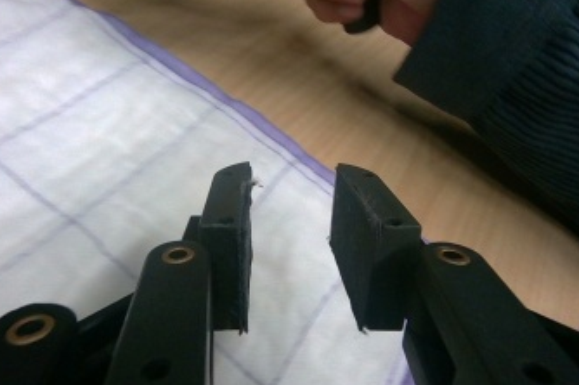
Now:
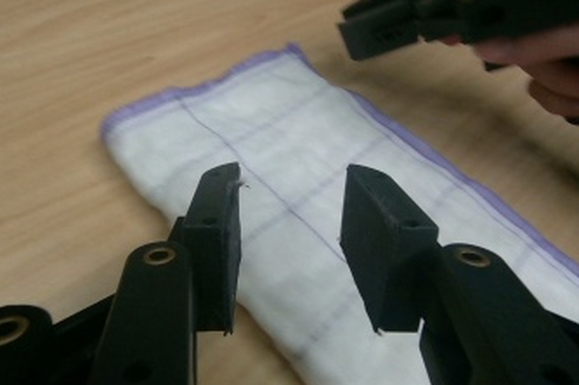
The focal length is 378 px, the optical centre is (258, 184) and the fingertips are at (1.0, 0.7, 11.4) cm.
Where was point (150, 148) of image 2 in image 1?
out of view
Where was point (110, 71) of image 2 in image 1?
out of view
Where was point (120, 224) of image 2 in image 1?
out of view
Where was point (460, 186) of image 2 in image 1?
[219, 108]
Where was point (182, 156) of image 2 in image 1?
out of view
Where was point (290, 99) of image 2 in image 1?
[15, 24]
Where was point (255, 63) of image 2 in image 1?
out of view
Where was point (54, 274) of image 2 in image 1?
out of view
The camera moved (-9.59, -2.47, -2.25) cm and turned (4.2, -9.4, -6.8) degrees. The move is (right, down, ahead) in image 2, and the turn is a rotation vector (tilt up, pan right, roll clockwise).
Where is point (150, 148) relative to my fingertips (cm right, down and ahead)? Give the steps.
Same point in image 1: out of view, so can't triangulate
Depth: about 18.4 cm
Right of the camera = (x - centre x) * depth / focal length = (150 - 258) * 18.4 / 378 = -5.3 cm
Down from the camera = (y - centre y) * depth / focal length = (148 - 184) * 18.4 / 378 = -1.8 cm
From the fingertips = (right, down, depth) - fingertips = (-5.3, -1.8, 18.4) - (1.0, 0.7, 11.4) = (-6.3, -2.5, 7.0) cm
Would the fingertips close on that exact spot? no
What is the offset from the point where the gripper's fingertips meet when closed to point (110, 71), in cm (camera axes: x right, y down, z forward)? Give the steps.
Same point in image 1: out of view, so can't triangulate
Depth: about 22.2 cm
Right of the camera = (x - centre x) * depth / focal length = (110 - 258) * 22.2 / 378 = -8.7 cm
Down from the camera = (y - centre y) * depth / focal length = (71 - 184) * 22.2 / 378 = -6.6 cm
From the fingertips = (right, down, depth) - fingertips = (-8.7, -6.6, 22.2) - (1.0, 0.7, 11.4) = (-9.7, -7.3, 10.8) cm
Would the fingertips close on that exact spot? no
